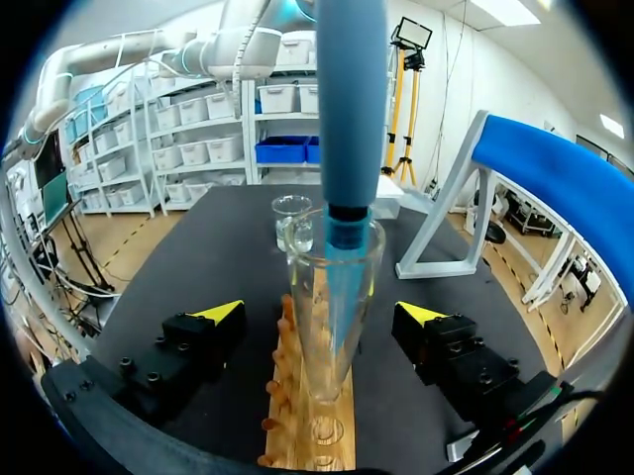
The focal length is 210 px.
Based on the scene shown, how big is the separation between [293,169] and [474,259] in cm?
192.5

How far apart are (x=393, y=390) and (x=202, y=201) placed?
1.983ft

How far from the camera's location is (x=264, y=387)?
0.549 feet

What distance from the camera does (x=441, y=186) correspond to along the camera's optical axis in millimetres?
2337

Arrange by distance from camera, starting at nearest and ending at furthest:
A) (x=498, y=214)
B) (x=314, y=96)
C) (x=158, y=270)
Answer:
1. (x=158, y=270)
2. (x=314, y=96)
3. (x=498, y=214)

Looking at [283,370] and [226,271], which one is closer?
[283,370]

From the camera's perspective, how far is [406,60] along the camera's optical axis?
130.6 cm

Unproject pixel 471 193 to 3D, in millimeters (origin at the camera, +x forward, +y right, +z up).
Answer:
(2297, 2048, 515)

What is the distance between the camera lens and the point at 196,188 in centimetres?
176.2

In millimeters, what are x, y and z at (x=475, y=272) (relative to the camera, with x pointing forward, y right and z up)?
(314, 292, -79)

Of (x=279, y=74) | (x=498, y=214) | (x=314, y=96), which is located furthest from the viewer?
(x=498, y=214)

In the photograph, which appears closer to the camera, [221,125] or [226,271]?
[226,271]

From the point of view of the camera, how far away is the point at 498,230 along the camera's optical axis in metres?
1.23

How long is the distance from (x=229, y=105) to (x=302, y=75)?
75.5 cm

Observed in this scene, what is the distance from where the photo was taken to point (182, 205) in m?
1.90

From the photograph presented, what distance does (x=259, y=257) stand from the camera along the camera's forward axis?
342mm

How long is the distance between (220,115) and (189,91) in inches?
30.77

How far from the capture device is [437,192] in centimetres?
234.1

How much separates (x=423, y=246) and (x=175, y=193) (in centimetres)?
239.9

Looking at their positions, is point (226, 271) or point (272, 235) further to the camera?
point (272, 235)

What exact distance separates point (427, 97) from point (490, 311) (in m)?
2.38

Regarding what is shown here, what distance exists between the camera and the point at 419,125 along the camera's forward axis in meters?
1.93

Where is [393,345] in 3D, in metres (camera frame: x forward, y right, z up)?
(0.213, 0.087, -0.138)
